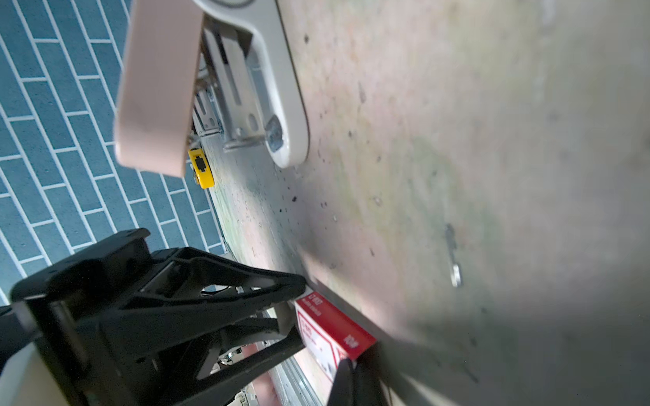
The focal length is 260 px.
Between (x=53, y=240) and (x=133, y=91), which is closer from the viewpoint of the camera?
(x=133, y=91)

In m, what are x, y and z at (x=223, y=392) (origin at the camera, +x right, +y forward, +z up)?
(-0.045, 0.117, -0.079)

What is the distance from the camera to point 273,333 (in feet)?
0.48

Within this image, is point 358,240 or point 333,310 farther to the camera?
point 333,310

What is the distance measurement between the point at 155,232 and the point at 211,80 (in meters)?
0.72

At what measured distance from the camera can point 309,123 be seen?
9.1 cm

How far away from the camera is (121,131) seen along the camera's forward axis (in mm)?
74

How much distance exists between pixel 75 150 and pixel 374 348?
77.3cm

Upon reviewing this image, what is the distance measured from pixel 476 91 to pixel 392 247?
3.9cm

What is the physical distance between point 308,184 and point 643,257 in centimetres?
9.1

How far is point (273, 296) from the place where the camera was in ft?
0.38

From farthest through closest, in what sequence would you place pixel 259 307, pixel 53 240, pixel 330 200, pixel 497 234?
pixel 53 240, pixel 259 307, pixel 330 200, pixel 497 234

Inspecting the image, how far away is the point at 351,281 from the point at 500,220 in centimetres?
6.3

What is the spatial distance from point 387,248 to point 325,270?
2.03 inches

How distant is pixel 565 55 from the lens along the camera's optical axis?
0.03 metres

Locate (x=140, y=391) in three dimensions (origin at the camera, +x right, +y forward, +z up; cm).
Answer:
(-7.2, 10.7, -7.0)

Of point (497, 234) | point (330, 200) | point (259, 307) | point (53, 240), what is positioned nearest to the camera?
point (497, 234)

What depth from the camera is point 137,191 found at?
2.217ft

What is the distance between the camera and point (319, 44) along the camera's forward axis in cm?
7.3

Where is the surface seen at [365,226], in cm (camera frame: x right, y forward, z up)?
(1.2, 7.6, -0.7)

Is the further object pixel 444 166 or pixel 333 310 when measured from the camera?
pixel 333 310

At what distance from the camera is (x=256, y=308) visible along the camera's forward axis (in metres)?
0.11

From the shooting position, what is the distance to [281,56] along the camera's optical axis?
88mm
